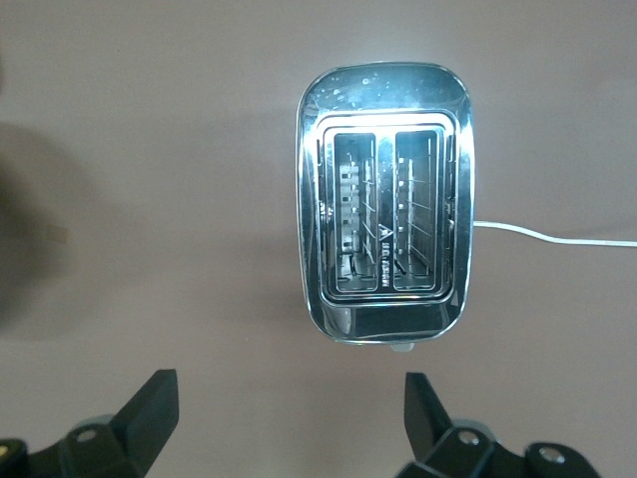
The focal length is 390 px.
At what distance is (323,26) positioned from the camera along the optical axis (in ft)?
1.572

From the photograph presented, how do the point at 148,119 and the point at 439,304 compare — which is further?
the point at 148,119

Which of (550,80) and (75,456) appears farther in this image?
(550,80)

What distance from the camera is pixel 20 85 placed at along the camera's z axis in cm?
50.4

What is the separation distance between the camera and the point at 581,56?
0.474 metres

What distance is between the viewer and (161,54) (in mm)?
491

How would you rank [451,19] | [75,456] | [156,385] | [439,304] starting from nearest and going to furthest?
[75,456] < [156,385] < [439,304] < [451,19]

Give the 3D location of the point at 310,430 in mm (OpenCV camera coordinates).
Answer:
(-13, 287, 575)

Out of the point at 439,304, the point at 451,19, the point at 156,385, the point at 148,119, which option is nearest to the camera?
the point at 156,385

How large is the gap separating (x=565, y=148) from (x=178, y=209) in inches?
20.35

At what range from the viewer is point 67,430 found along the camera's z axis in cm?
58.8

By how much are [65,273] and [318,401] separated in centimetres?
40.6

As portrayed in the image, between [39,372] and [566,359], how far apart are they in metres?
0.772

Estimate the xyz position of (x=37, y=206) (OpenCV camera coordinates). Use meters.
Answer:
(-0.388, -0.045, 0.530)

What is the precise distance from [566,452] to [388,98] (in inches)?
11.08

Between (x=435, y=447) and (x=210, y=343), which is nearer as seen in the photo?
(x=435, y=447)

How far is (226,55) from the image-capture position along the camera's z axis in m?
0.489

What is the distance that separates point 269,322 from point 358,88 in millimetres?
349

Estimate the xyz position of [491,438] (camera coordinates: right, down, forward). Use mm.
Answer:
(47, 55, 104)

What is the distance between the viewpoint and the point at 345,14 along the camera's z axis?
0.476 m

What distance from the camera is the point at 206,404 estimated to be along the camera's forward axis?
1.880ft

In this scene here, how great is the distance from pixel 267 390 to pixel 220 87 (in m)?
0.426

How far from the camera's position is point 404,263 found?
41.1cm
